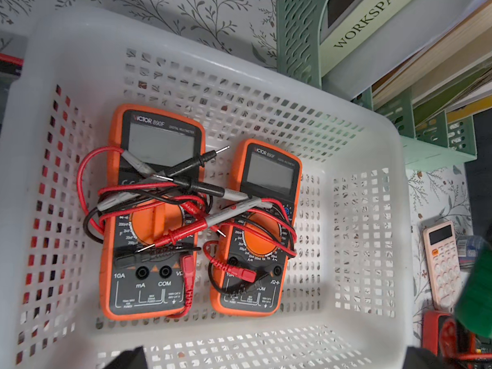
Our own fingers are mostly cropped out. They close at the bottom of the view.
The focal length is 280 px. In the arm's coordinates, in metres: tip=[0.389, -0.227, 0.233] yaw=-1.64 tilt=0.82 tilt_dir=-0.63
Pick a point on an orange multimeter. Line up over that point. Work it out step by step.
Orange multimeter: at (142, 290)
Spot straight below the gripper: (172, 302)
Error right in the image: about -0.026 m
Error up in the image: about 0.011 m
Image right, in the arm's axes = (cos(yaw), sin(yaw)) = (cos(-1.64), sin(-1.64)) = (-0.069, -0.998)
Image up, in the arm's axes = (-sin(yaw), cos(yaw)) = (0.998, -0.069)
Move = error right * image right + error up * image up = -0.026 * (-0.069, -0.998) + 0.011 * (0.998, -0.069) = (0.013, 0.025) m
Target = tip + move = (0.389, -0.227) + (0.013, 0.025) = (0.402, -0.202) m
Distance to move = sqrt(0.013^2 + 0.025^2) = 0.028 m
Lined up before the move (within 0.02 m)? 0.028 >= 0.02, so no
